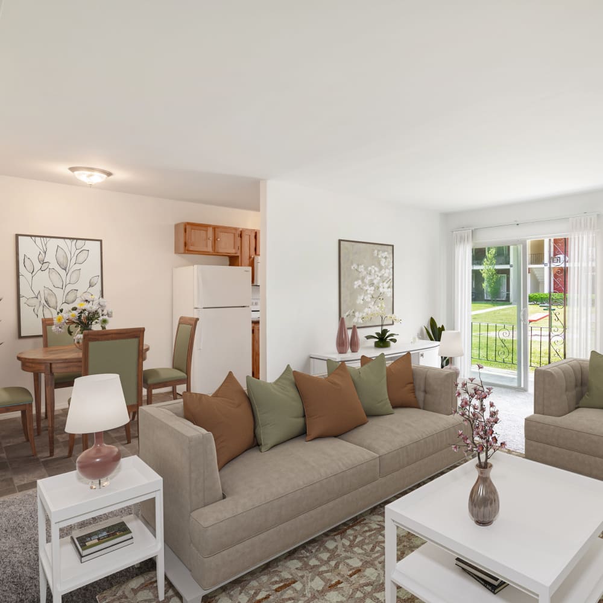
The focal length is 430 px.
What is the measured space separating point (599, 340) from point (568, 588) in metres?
4.34

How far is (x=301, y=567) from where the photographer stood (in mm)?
2090

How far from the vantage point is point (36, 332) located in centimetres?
477

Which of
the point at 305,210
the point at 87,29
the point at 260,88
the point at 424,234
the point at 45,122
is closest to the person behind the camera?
the point at 87,29

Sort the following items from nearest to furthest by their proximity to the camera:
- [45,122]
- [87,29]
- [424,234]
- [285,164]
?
[87,29], [45,122], [285,164], [424,234]

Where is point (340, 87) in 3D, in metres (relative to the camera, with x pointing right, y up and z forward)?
(0.23, 1.25, 2.52)

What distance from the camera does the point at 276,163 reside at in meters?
4.05

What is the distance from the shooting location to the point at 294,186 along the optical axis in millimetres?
4934

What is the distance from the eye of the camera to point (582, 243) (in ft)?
17.3

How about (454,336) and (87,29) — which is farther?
(454,336)

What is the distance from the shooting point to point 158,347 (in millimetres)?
5688

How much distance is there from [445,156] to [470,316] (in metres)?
3.32

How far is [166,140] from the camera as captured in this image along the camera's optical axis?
338 cm

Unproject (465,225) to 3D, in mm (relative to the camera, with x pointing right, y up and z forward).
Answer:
(2494, 1162, 6570)

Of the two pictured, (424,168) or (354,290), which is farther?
(354,290)

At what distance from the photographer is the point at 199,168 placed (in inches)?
165

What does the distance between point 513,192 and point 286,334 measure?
10.7ft

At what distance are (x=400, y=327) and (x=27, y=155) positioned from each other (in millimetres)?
4832

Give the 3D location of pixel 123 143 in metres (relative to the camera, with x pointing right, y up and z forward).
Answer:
(-1.43, 1.27, 3.45)

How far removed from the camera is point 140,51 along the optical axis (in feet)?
6.99

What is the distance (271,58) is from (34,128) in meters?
2.03

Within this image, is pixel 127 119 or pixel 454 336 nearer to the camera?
pixel 127 119

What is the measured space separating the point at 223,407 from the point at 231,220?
14.6 feet
